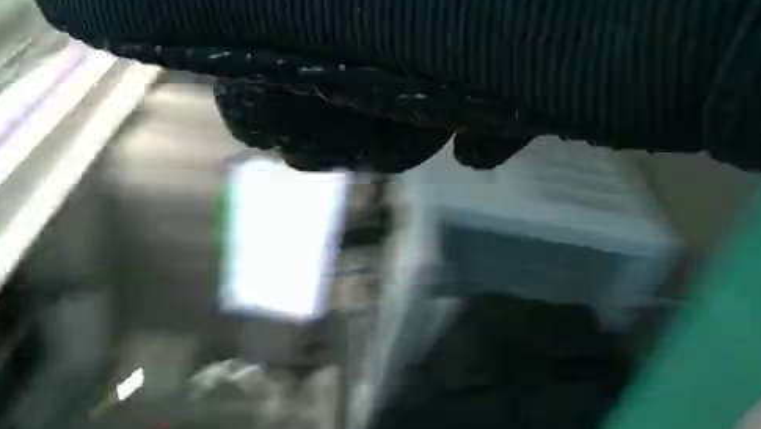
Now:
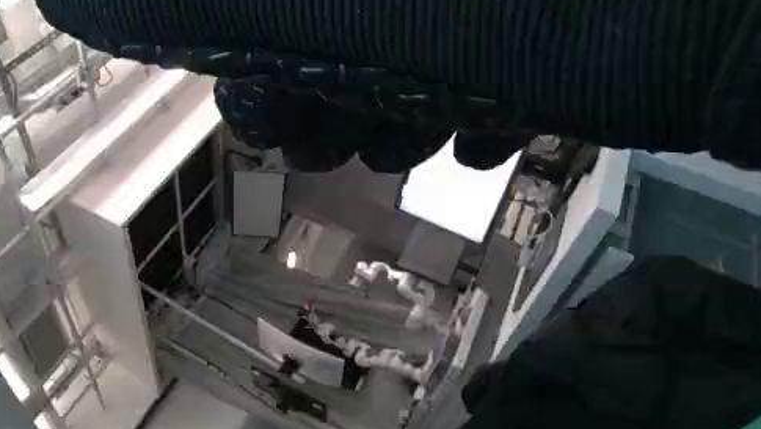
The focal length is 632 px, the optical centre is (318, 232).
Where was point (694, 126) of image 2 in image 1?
on the gripper
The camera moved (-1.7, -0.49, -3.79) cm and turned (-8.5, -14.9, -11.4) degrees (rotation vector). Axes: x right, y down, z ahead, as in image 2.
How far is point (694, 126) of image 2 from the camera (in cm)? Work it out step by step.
Match in image 1: it moves with the camera, so can't triangulate
Depth by eye ≈ 6.1 cm
